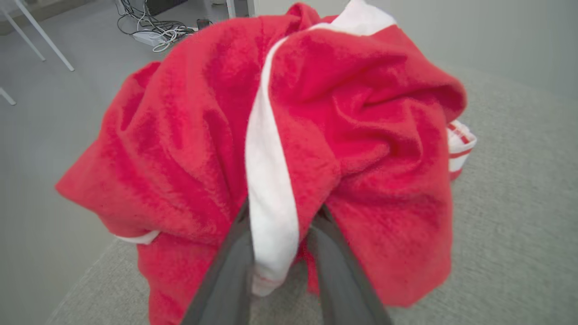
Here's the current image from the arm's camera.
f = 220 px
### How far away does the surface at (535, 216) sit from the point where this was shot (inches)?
approx. 5.1 inches

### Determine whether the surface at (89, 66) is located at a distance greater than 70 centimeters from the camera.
yes

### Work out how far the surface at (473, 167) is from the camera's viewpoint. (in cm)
approx. 15.3 centimeters

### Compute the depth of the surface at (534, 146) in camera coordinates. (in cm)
approx. 16.4 centimeters

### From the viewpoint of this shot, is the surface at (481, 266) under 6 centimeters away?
no

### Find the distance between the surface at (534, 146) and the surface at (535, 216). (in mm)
approx. 71 millimeters

